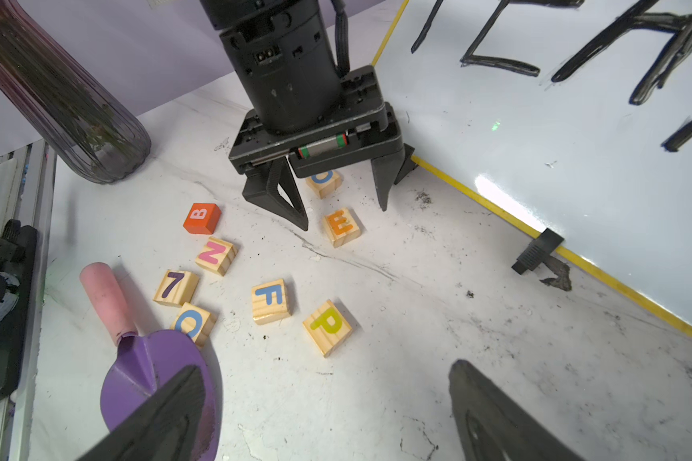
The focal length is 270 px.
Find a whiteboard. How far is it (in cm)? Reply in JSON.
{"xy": [551, 147], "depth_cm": 21.2}
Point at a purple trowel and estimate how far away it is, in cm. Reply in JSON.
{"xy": [152, 356], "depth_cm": 21.1}
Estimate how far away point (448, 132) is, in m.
0.262
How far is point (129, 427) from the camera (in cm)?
6.7
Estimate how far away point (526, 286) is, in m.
0.221
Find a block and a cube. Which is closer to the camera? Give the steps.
Block: at (327, 326), depth: about 21.5 cm
Cube: at (269, 295), depth: about 23.6 cm
Compare the depths: 21.5 < 23.6
Closer to the camera: block
